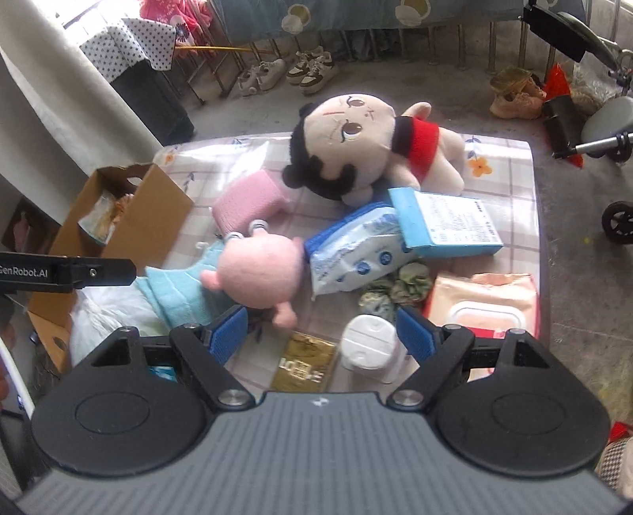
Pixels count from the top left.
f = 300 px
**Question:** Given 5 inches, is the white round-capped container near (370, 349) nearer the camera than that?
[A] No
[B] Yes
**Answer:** [A]

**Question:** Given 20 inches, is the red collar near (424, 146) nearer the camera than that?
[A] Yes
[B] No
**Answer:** [A]

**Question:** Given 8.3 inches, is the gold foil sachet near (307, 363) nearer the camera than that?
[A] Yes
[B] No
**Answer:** [B]

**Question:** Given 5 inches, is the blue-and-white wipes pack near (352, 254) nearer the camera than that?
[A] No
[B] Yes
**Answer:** [A]

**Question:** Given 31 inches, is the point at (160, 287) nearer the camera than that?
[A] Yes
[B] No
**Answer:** [A]

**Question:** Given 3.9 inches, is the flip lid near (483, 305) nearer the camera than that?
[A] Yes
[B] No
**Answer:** [B]

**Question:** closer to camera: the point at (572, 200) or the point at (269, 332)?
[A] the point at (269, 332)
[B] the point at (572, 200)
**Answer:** [A]

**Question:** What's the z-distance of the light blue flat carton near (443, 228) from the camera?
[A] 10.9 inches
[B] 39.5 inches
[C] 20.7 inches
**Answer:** [A]

